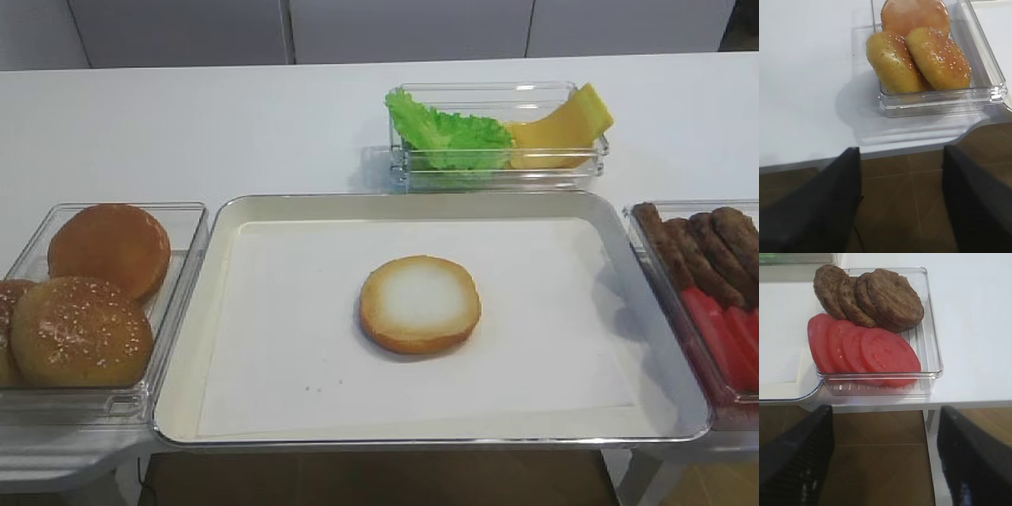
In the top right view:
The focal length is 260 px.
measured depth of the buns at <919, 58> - 0.256 metres
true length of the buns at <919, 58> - 0.076 metres
